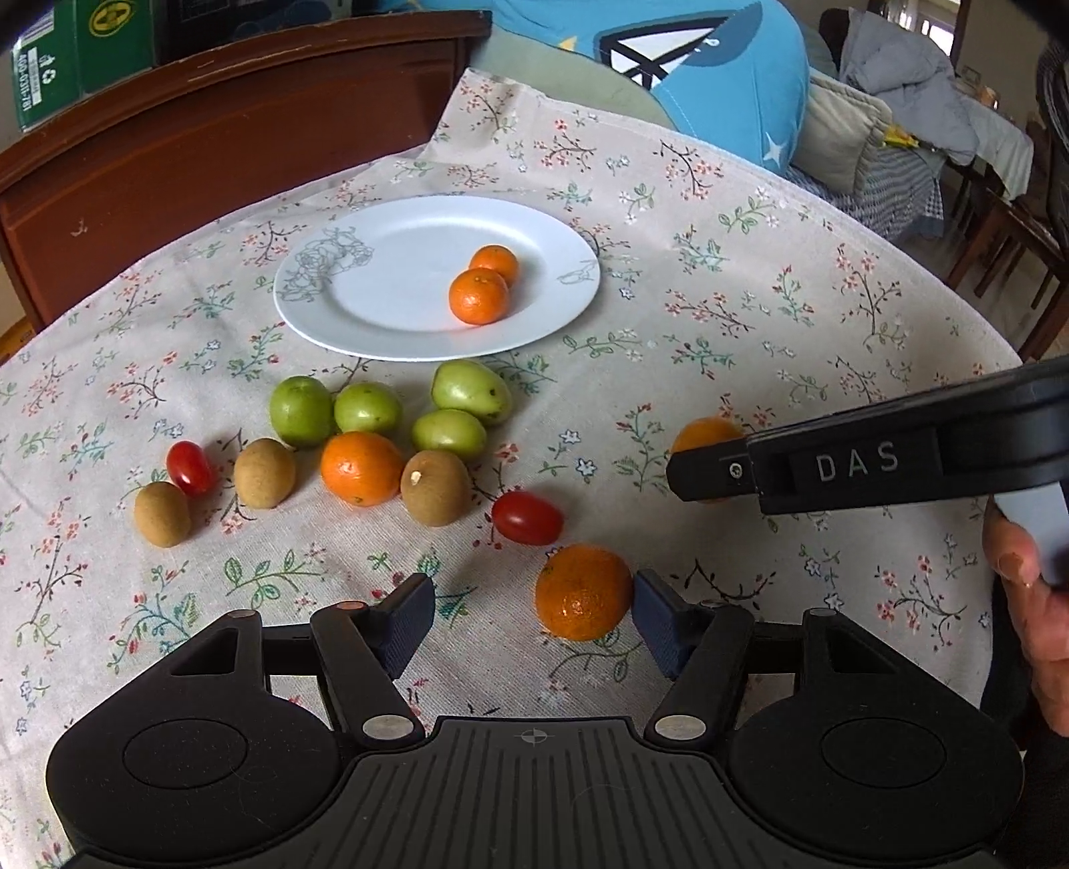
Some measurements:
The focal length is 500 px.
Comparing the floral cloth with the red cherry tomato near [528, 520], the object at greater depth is the floral cloth.
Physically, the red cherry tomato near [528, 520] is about 1.1 inches in length.
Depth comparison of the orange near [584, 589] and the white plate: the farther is the white plate.
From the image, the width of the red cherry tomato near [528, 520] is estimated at 0.7 inches.
